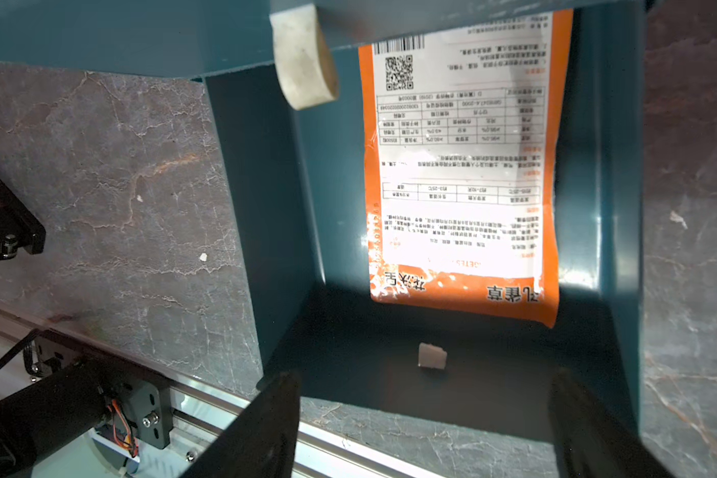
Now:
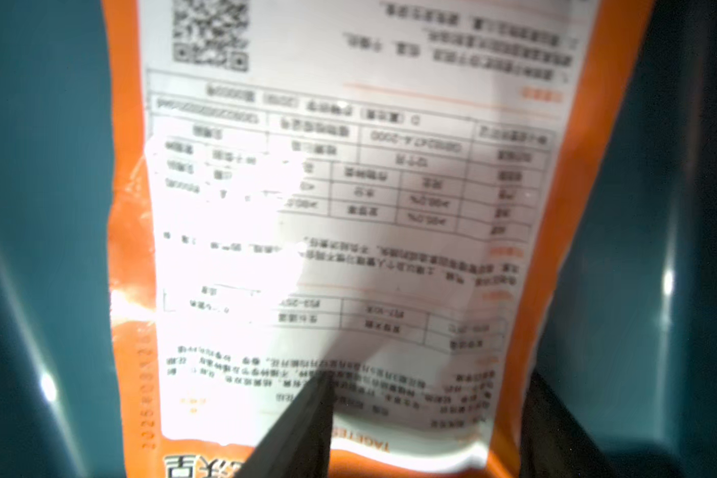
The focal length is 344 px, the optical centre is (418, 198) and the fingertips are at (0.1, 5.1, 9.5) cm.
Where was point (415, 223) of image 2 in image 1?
[485, 141]
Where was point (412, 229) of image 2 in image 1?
[485, 144]
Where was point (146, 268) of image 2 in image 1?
[377, 178]
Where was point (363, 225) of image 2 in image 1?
[463, 146]
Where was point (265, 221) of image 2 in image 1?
[422, 150]
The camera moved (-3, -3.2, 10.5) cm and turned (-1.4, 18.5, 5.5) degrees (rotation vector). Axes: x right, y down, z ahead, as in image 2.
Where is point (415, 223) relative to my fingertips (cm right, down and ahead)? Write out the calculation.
Same point in image 1: (485, 141)
Lens distortion: small, but non-square pixels can throw off triangulation
Depth ~ 7.8 cm
Right of the camera = (x - centre x) * depth / focal length = (415 - 418) * 7.8 / 344 = -0.1 cm
Down from the camera = (y - centre y) * depth / focal length = (223 - 198) * 7.8 / 344 = 0.6 cm
From the fingertips = (right, down, depth) - fingertips = (-0.1, 0.6, 7.8) - (0.1, 5.1, 9.5) = (-0.2, -4.5, -1.7) cm
Between the fingers? no
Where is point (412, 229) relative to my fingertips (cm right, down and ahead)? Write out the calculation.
Same point in image 1: (485, 144)
Lens distortion: small, but non-square pixels can throw off triangulation
Depth ~ 7.8 cm
Right of the camera = (x - centre x) * depth / focal length = (412 - 418) * 7.8 / 344 = -0.1 cm
Down from the camera = (y - centre y) * depth / focal length = (229 - 198) * 7.8 / 344 = 0.7 cm
From the fingertips = (right, down, depth) - fingertips = (-0.1, 0.7, 7.8) - (0.1, 5.1, 9.5) = (-0.2, -4.4, -1.7) cm
Between the fingers? no
